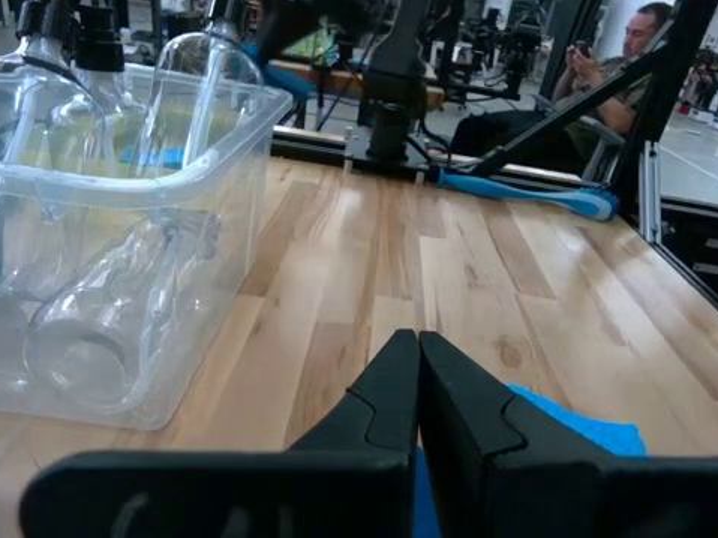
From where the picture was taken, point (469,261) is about 538 mm away.
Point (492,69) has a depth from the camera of 2465 mm.
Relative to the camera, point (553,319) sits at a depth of 452 mm.
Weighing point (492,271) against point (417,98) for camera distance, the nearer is point (492,271).
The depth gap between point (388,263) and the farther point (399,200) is 174 mm.
